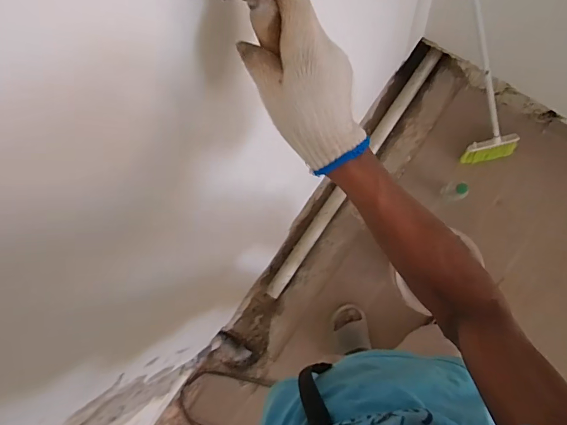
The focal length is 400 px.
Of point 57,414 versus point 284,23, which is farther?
point 57,414

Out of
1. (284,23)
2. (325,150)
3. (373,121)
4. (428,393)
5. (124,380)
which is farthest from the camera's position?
(373,121)

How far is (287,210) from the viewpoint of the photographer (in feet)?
3.52

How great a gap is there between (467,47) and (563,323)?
0.94 meters

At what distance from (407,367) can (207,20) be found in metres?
0.49

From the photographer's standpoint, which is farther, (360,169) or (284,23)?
(360,169)

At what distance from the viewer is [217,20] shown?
0.39 meters

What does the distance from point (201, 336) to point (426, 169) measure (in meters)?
0.83

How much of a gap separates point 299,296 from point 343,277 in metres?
0.16

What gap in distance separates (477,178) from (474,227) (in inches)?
6.19

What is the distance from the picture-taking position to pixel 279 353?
1294 mm

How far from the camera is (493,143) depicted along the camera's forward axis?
3.778 ft

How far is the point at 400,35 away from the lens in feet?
3.20

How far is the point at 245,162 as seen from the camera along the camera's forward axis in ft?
2.23

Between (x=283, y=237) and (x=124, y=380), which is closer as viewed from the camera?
(x=124, y=380)

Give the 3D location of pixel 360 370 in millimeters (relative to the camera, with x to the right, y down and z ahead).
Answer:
(106, 216, 540)

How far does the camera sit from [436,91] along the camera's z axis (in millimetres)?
1256

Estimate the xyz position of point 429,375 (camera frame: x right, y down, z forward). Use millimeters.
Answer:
(196, 218, 519)

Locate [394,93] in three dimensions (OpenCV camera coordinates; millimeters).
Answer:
(375, -400, 1317)

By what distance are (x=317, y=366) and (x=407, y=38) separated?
0.88 meters

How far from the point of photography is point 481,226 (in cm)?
121.5

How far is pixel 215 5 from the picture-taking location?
0.37 meters

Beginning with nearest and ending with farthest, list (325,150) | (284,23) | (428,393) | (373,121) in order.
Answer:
1. (284,23)
2. (325,150)
3. (428,393)
4. (373,121)
